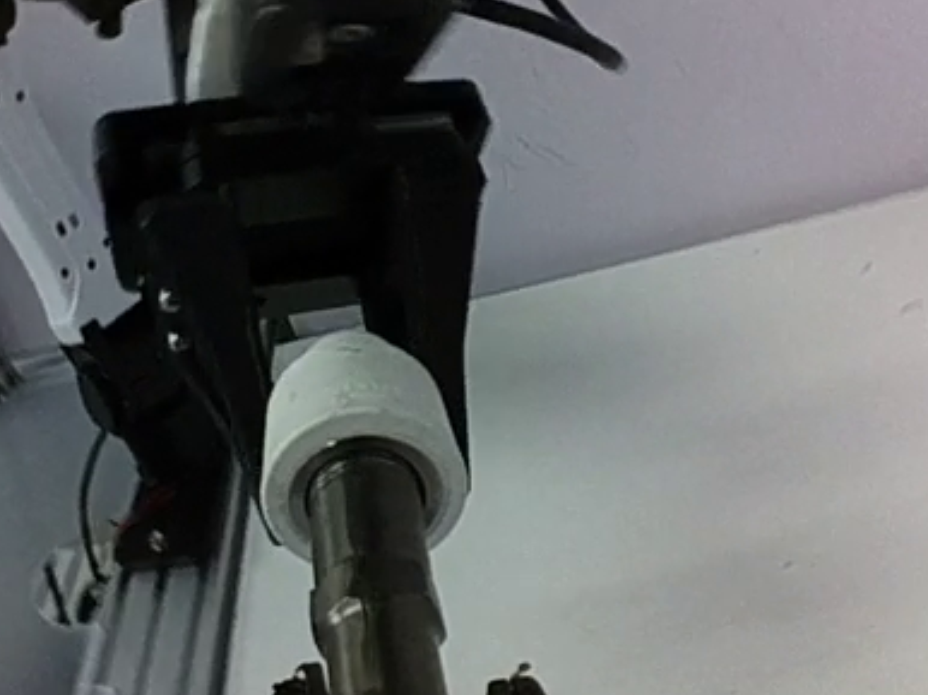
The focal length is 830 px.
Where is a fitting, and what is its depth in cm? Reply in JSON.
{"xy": [357, 429], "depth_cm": 14.0}
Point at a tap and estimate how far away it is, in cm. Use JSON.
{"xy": [388, 645], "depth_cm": 10.1}
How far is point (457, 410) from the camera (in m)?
0.190
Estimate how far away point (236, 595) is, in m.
0.507
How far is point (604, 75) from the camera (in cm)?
63.9
